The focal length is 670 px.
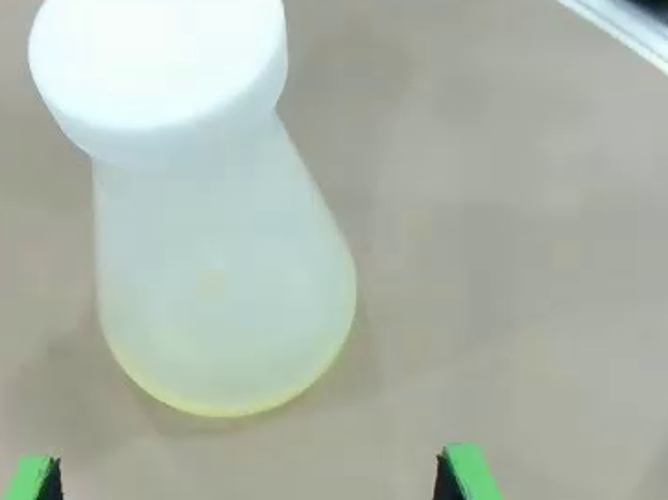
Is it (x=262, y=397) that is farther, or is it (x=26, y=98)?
(x=26, y=98)

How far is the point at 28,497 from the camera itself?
113 mm

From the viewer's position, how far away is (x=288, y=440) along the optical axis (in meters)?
0.258

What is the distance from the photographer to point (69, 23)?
119mm

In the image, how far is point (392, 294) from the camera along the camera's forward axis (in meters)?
0.285

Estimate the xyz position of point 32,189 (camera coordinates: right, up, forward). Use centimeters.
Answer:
(-14.4, 3.1, 29.7)

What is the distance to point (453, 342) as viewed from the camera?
278 millimetres

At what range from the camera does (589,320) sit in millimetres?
286

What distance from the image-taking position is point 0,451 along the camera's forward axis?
24.8 cm

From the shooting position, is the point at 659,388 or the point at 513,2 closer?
the point at 659,388

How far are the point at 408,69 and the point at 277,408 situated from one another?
18.2cm

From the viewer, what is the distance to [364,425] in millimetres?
263

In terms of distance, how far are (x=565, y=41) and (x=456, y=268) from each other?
0.513 ft

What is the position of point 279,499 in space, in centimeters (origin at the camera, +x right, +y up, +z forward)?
(-2.0, -9.7, 24.9)

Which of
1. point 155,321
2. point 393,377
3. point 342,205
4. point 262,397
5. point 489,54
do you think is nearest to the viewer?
point 155,321

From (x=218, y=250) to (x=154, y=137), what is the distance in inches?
2.11

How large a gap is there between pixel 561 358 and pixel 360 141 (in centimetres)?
13.5

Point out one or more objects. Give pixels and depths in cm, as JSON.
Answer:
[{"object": "flask", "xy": [202, 205], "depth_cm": 14.6}]
